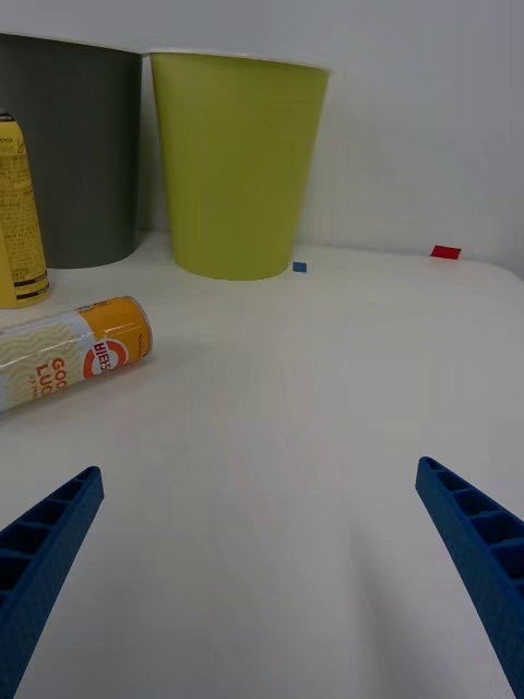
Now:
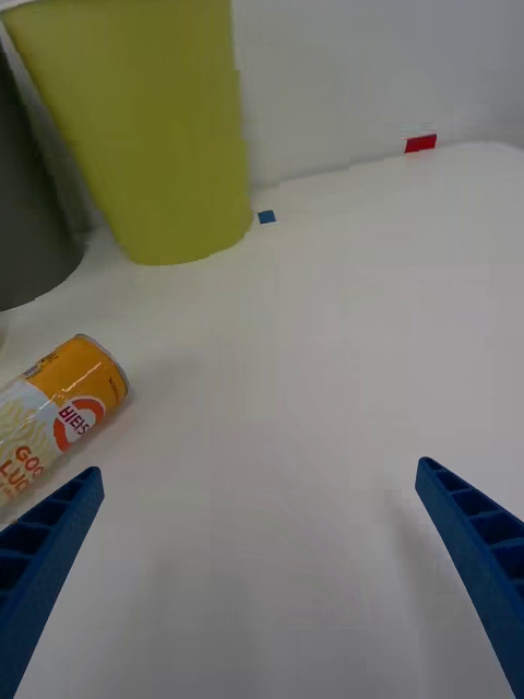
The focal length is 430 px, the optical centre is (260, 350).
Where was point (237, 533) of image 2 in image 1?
[203, 475]
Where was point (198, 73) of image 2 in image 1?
[283, 138]
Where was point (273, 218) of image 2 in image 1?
[305, 270]
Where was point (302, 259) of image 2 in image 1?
[319, 306]
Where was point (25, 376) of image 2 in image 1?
[79, 310]
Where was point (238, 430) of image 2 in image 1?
[226, 408]
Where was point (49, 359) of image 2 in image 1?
[100, 305]
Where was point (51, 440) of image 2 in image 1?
[80, 364]
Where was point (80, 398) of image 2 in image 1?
[113, 340]
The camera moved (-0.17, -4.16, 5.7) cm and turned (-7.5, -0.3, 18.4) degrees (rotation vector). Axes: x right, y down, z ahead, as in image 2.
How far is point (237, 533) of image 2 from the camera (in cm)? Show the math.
In image 1: (203, 475)
Lens distortion: small
Without the rotation = (203, 475) rotated by (7.5, 0.3, -18.4) degrees = (239, 427)
Shift in y = 427 − 533 = -106 px
Pixels from centre = 427 − 350 = 77 px
Depth = (focal length × move down − pixels from centre × move ahead) / shift = (430 × (-4.16) − 77 × 5.7) / (-106) = (-1788.8 − 438.9) / (-106) = -2227.7 / (-106) = 21.0 cm
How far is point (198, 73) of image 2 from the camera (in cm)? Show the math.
In image 1: (283, 138)
Lens distortion: small
Without the rotation = (283, 138) rotated by (7.5, 0.3, -18.4) degrees = (204, 67)
Shift in x = 204 − 198 = 6 px, too small to triangulate
Estimated depth ≈ 35.1 cm
